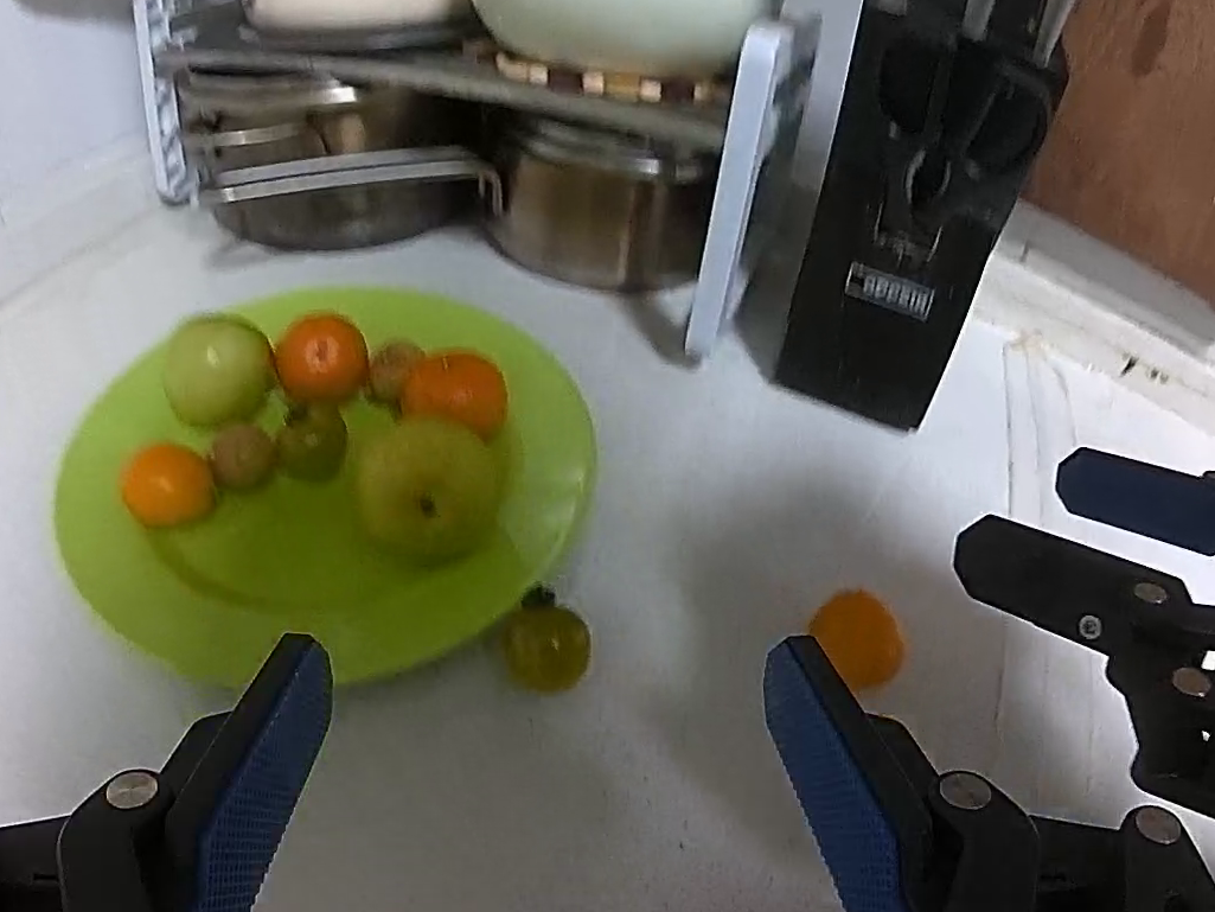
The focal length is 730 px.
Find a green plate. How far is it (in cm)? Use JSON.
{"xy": [272, 587], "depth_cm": 24.2}
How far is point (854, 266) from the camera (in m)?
0.309
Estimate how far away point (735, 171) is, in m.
0.279
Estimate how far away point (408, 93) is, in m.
0.366
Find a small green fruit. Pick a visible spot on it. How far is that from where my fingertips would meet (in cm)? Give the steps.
Where the fingertips would meet: at (547, 646), depth ≈ 13.1 cm
Small green fruit: at (547, 649), depth ≈ 21.7 cm
Ahead = object depth − fingertip depth = 21.7 − 13.1 = 8.6 cm
Right of the fingertips ≈ 0.0 cm
Down from the fingertips ≈ 2.4 cm
Total distance = √(ahead² + right² + down²) = √(8.6² + 0.0² + 2.4²) = 8.9 cm
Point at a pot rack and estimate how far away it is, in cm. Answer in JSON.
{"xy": [419, 71], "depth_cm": 31.7}
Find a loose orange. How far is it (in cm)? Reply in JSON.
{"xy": [857, 637], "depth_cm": 22.2}
